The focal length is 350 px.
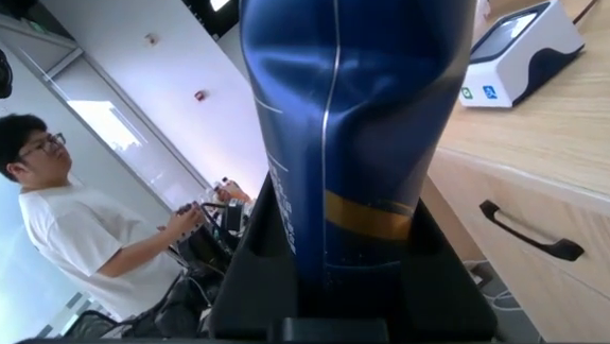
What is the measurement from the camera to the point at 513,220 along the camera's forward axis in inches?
15.31

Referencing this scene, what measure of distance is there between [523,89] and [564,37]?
7.0 cm

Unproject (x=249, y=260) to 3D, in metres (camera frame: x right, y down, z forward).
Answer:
(-0.012, 0.020, 0.080)

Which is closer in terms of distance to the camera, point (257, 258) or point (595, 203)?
point (257, 258)

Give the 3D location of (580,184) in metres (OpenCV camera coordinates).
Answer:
(0.196, 0.009, 0.246)

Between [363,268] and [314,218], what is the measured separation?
16mm

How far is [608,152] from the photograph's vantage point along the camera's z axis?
0.250 meters

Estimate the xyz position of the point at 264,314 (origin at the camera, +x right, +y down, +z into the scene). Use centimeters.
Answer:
(-0.8, 2.8, 6.8)

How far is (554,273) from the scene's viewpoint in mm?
411

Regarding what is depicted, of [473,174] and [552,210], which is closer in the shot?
[552,210]

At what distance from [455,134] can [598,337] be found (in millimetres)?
313

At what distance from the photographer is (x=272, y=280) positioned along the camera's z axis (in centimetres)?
7.5

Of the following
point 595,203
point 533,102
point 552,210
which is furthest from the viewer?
point 533,102

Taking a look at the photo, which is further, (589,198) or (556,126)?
(556,126)

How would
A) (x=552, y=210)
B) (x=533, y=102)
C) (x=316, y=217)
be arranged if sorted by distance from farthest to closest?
1. (x=533, y=102)
2. (x=552, y=210)
3. (x=316, y=217)

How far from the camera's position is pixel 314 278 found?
7.3 centimetres

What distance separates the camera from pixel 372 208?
0.205 ft

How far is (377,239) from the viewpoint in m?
0.066

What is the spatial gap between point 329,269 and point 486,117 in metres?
0.416

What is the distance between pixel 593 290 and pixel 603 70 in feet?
0.691

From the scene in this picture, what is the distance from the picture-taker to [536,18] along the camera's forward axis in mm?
370

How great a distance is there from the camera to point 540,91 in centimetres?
37.6

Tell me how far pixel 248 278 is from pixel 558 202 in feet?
0.907
